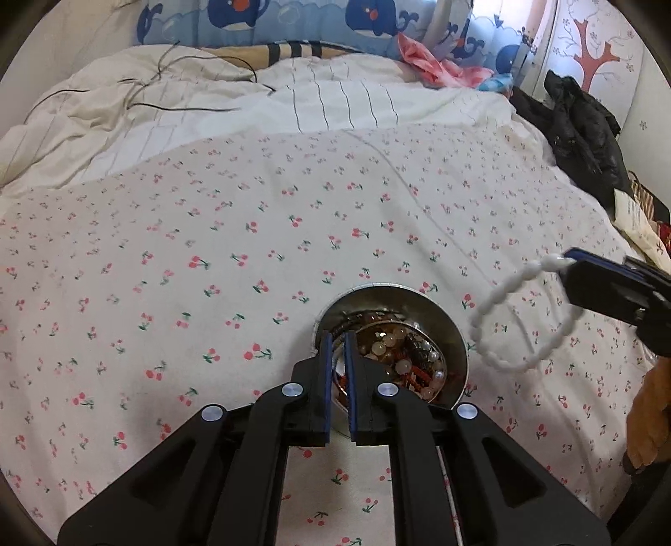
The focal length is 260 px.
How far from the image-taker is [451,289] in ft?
0.729

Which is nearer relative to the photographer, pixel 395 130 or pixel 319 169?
pixel 319 169

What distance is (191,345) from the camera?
0.156m

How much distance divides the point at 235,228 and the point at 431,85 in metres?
0.794

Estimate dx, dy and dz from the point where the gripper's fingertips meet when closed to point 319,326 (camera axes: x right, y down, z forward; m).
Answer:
(-0.008, -0.005, 0.015)

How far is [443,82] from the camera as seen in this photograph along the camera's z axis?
23.51 inches

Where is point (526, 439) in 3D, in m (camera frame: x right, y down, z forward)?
(0.165, 0.141, 0.139)

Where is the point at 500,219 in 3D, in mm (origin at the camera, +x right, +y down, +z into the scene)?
(230, -75, 296)

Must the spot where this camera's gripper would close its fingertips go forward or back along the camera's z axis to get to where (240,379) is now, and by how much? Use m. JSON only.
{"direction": "forward", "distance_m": 0.022}

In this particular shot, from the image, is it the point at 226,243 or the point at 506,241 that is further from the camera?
the point at 506,241

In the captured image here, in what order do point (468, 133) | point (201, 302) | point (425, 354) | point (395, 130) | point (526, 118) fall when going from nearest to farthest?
1. point (425, 354)
2. point (201, 302)
3. point (395, 130)
4. point (468, 133)
5. point (526, 118)

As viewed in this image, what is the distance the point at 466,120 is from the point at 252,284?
0.648 m

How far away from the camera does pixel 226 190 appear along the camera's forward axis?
26.3cm

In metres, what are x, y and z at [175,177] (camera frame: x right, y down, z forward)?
(-0.206, -0.125, 0.274)

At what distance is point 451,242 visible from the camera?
10.08 inches

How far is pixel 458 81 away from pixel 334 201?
0.831 metres

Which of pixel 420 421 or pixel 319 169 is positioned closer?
pixel 420 421

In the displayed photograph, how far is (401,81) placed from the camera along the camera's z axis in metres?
0.660

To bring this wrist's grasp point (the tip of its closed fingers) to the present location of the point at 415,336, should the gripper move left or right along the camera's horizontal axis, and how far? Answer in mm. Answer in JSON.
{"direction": "right", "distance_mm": 52}

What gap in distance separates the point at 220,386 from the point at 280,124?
1.360 feet

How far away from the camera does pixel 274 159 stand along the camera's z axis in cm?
31.1

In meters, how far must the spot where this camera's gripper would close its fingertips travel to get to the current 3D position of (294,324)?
0.066

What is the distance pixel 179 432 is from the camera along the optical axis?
0.054 meters

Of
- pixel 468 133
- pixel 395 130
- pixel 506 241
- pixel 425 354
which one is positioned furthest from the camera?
pixel 468 133

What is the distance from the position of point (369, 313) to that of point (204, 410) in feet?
0.401

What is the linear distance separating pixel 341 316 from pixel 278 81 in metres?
0.666

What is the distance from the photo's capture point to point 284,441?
0.203 feet
